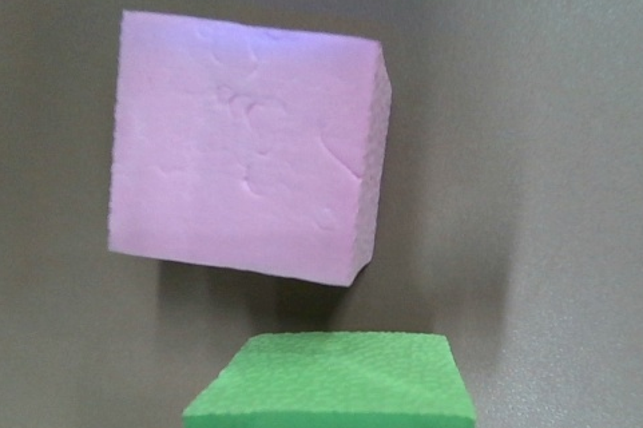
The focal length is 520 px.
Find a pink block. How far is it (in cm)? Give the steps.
Position in the image: (250, 147)
Opposite edges: (231, 266), (260, 29)
Apparent span = √((260 - 231)² + (266 - 29)²) = 239 px
Physical span ≈ 5.7 cm
Depth = focal length × physical span / apparent span = 520 × 5.7 / 239 = 12.4 cm
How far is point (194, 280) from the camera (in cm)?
19.0
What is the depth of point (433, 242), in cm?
18.1
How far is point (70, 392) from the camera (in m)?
0.20
